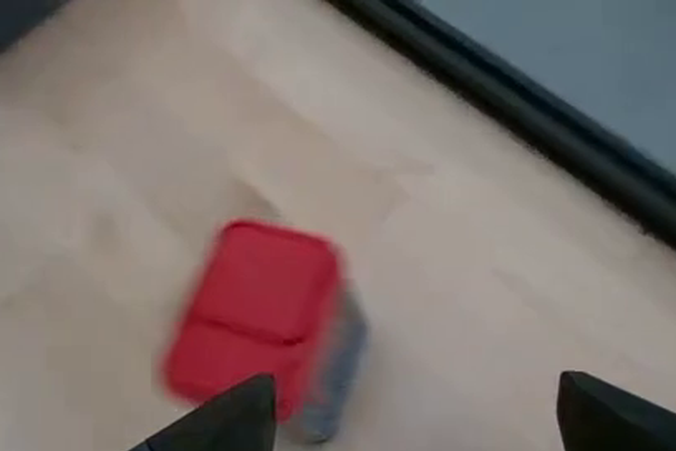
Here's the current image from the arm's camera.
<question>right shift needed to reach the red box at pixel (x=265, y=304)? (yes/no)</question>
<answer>no</answer>
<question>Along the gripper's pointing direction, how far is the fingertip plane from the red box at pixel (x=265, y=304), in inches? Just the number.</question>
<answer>2.5</answer>
